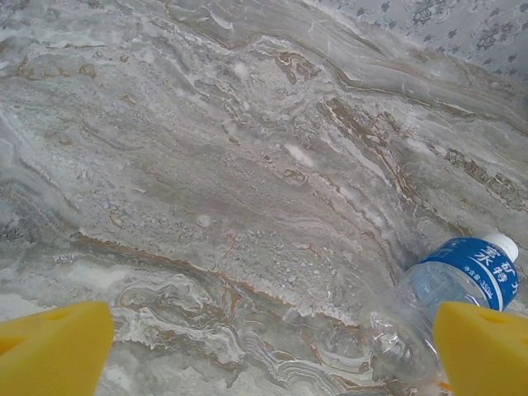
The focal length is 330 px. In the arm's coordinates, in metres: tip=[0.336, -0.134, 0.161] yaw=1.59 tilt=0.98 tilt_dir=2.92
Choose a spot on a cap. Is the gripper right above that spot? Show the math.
Cap: pixel (501, 241)
Where the gripper would land: (201, 350)
Gap right in the picture ≈ 0.244 m
Gap up in the picture ≈ 0.087 m
Picture right, in the arm's axes = (cos(yaw), sin(yaw)) = (cos(1.59), sin(1.59)) = (-0.019, 1.000)
Picture up, in the arm's axes = (-sin(yaw), cos(yaw)) = (-1.000, -0.019)
Move = gap right · picture right + gap up · picture up = 0.244 · (-0.019, 1.000) + 0.087 · (-1.000, -0.019) = (-0.092, 0.242) m
Goal = tip + move = (0.336, -0.134) + (-0.092, 0.242) = (0.244, 0.108) m
Length of the move = √((-0.092)² + 0.242²) = 0.259 m
Lined up (within 0.02 m)? 0.259 ≥ 0.02, so no
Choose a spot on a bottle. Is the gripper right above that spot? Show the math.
Bottle: pixel (470, 270)
Where the gripper would land: (201, 350)
Gap right in the picture ≈ 0.180 m
Gap up in the picture ≈ 0.052 m
Picture right, in the arm's axes = (cos(yaw), sin(yaw)) = (cos(1.59), sin(1.59)) = (-0.019, 1.000)
Picture up, in the arm's axes = (-sin(yaw), cos(yaw)) = (-1.000, -0.019)
Move = gap right · picture right + gap up · picture up = 0.180 · (-0.019, 1.000) + 0.052 · (-1.000, -0.019) = (-0.055, 0.179) m
Goal = tip + move = (0.336, -0.134) + (-0.055, 0.179) = (0.281, 0.045) m
Length of the move = √((-0.055)² + 0.179²) = 0.187 m
Lined up (within 0.02 m)? 0.187 ≥ 0.02, so no
